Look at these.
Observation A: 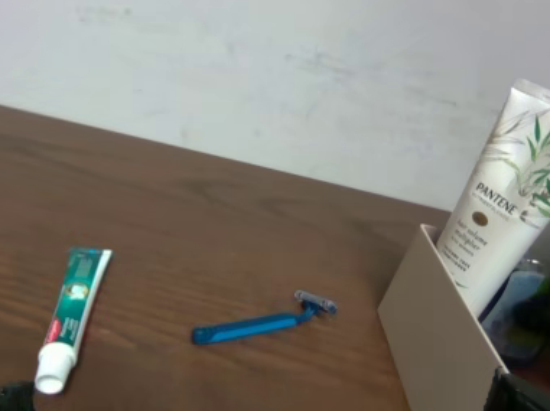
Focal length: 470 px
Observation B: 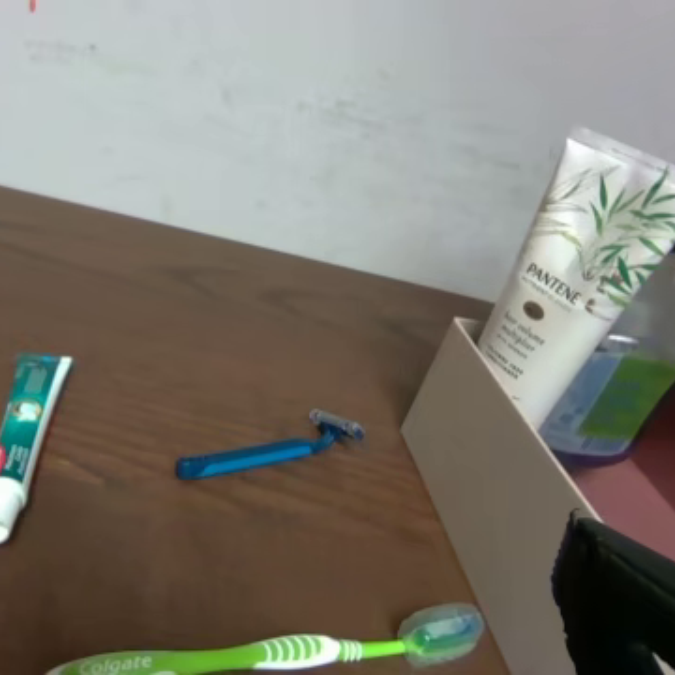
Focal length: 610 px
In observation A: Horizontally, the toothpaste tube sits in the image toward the left.
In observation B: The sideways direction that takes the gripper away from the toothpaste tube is right.
